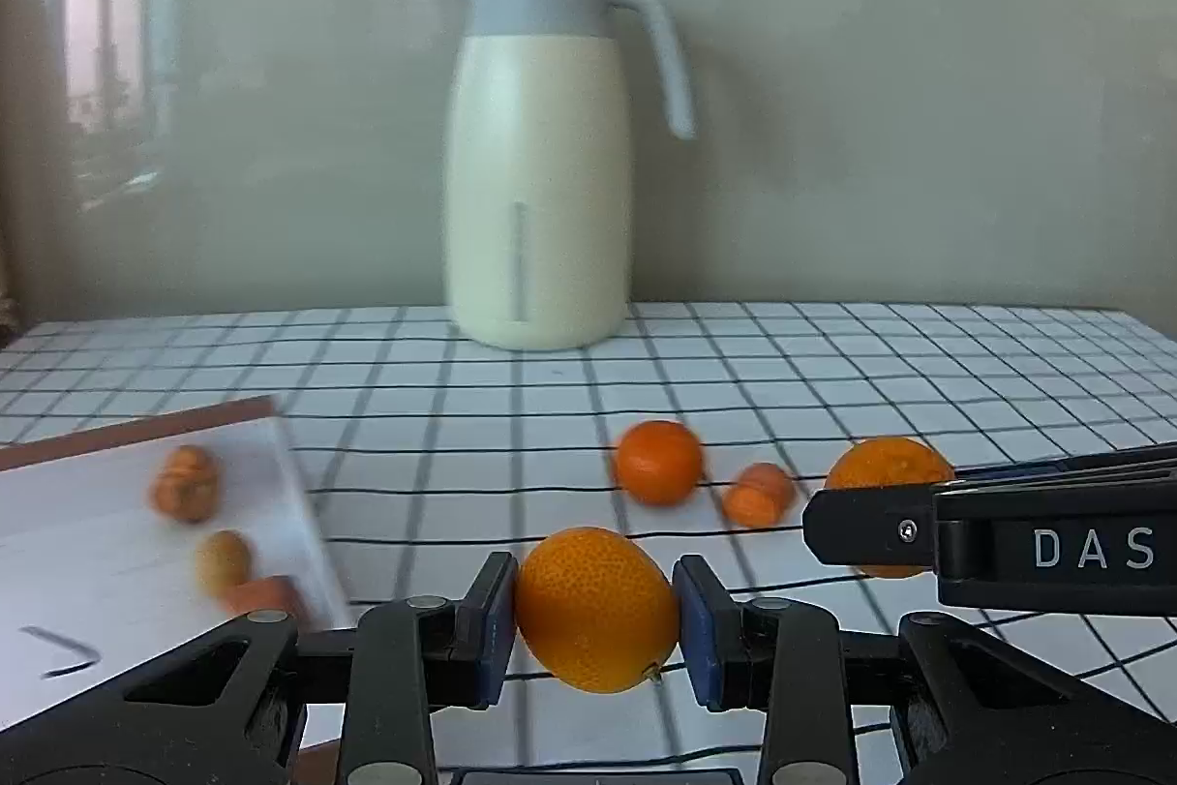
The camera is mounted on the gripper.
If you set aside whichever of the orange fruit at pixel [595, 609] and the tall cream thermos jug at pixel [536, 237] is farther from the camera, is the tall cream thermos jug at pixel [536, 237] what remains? no
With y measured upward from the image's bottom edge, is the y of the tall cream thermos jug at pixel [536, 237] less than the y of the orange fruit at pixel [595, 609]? no
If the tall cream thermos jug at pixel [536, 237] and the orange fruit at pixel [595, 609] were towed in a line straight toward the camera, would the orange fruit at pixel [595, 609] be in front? yes
